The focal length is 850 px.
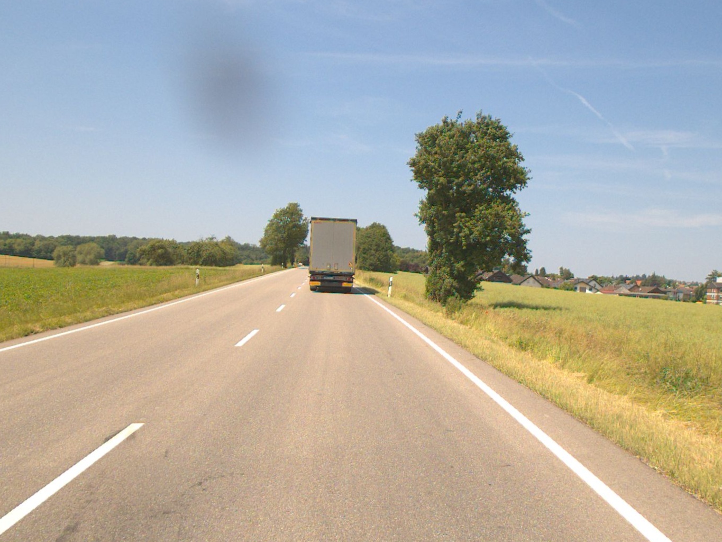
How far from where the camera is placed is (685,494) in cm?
568

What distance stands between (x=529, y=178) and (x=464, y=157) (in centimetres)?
410

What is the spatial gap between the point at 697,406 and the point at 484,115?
34306mm

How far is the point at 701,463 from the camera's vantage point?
6.60 metres

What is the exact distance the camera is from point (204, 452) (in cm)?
709

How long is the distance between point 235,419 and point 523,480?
3.39m

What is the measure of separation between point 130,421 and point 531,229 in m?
36.6

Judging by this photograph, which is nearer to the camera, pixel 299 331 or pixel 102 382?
pixel 102 382

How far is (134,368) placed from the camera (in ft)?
41.7

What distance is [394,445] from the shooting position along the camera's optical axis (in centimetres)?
742

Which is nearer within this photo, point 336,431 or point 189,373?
point 336,431

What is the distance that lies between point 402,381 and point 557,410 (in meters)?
2.80

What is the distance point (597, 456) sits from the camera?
23.0 feet

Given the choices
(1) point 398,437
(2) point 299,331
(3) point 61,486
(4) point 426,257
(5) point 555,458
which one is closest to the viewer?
(3) point 61,486

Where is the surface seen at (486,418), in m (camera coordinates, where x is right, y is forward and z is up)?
(1.29, 8.73, -1.44)

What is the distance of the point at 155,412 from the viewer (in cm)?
903

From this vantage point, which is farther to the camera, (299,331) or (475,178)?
(475,178)

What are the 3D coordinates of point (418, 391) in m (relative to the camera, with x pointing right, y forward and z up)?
(0.72, 10.72, -1.44)

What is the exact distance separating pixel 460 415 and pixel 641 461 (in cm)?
248

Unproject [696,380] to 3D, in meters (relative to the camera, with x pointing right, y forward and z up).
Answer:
(6.27, 15.80, -1.96)

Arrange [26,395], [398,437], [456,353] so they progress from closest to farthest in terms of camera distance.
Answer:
[398,437] < [26,395] < [456,353]

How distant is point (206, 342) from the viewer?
16805 millimetres

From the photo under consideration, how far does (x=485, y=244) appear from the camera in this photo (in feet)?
141
